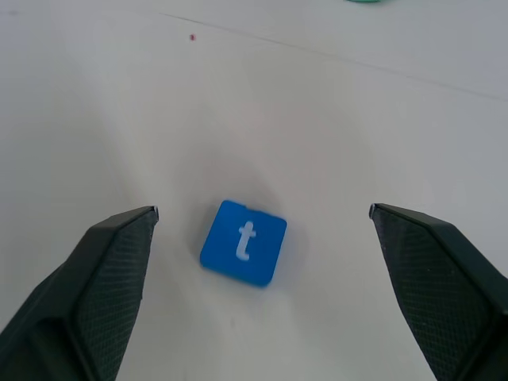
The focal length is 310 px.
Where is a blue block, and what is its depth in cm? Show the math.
Location: (240, 250)
Endpoints: (210, 231), (278, 255)
Size in the image = √((278 − 210)² + (255 − 231)²) = 72 px
True size ≈ 3.1 cm
Distance = focal length × true size / size in the image = 310 × 3.1 / 72 = 13.3 cm
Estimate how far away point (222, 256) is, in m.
0.13
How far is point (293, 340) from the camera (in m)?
0.13
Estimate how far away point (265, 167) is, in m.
0.17
